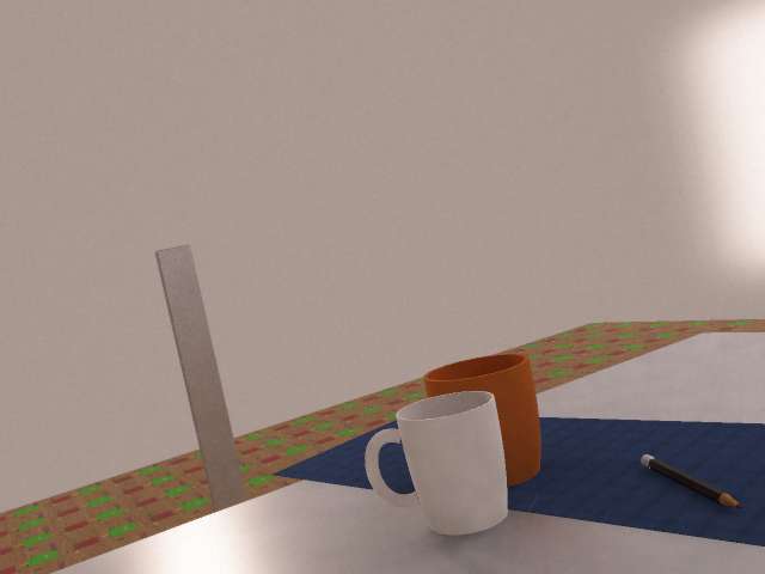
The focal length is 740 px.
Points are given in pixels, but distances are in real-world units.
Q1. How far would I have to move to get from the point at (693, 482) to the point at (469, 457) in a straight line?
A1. 15.6cm

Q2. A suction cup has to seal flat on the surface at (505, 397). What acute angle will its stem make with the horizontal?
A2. 1 deg

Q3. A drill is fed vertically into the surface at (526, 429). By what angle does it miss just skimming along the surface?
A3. 6 deg

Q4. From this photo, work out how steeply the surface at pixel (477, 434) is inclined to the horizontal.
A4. 89 deg

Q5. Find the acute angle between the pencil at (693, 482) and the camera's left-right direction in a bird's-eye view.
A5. 81 deg

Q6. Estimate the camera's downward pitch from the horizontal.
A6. 3 deg

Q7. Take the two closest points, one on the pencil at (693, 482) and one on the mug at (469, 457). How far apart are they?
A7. 11.3cm

